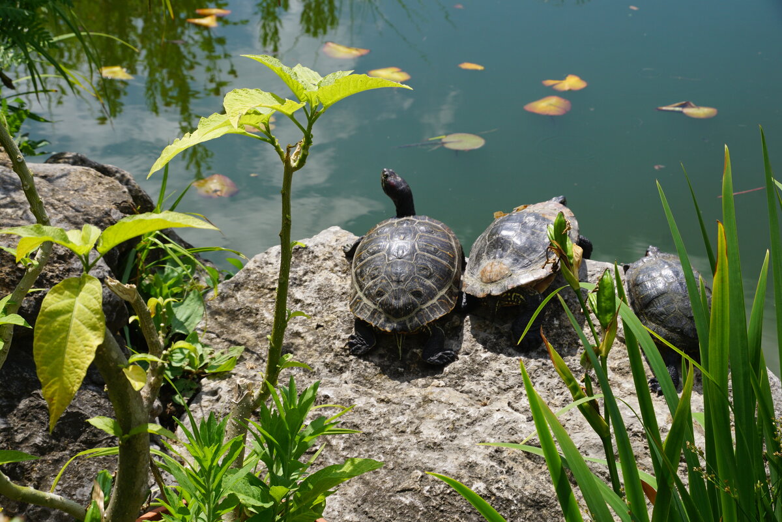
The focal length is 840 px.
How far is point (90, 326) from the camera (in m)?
1.016
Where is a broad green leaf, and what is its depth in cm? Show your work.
Pixel: (67, 339)
Endpoints: (50, 430), (81, 275)
Apparent size = sqrt((81 - 50)**2 + (430 - 275)**2) = 158 px
Actual size ~ 19.0 cm
Distance = focal length * actual size / apparent size = 840 * 19.0 / 158 = 101.0 cm
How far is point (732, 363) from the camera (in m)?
1.375
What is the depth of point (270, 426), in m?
1.419
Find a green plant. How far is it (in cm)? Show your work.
Pixel: (290, 158)
Endpoints: (240, 430), (287, 67)
Apparent size = sqrt((287 - 240)**2 + (430 - 67)**2) = 366 px
Actual size ~ 50.0 cm
Distance = focal length * actual size / apparent size = 840 * 50.0 / 366 = 114.8 cm
